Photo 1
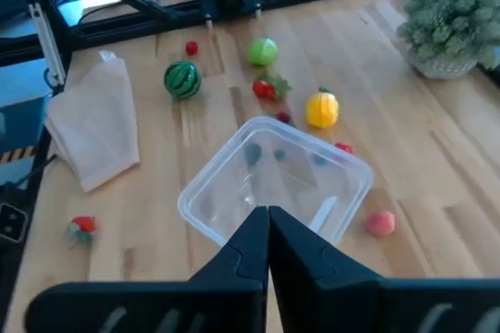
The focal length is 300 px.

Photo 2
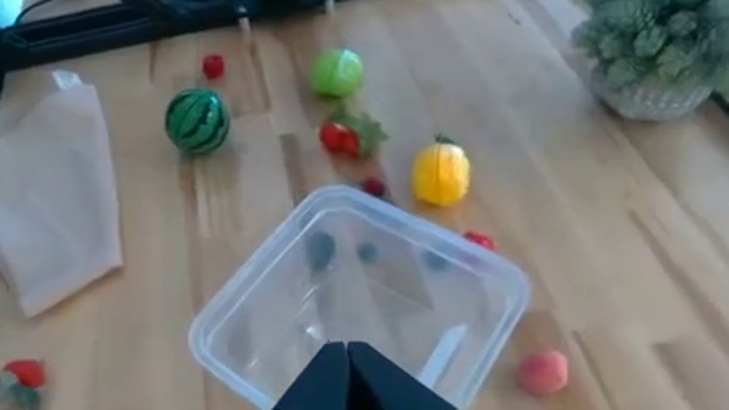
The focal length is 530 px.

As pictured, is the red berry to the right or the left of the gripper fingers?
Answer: left
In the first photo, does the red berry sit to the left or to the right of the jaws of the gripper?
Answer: left
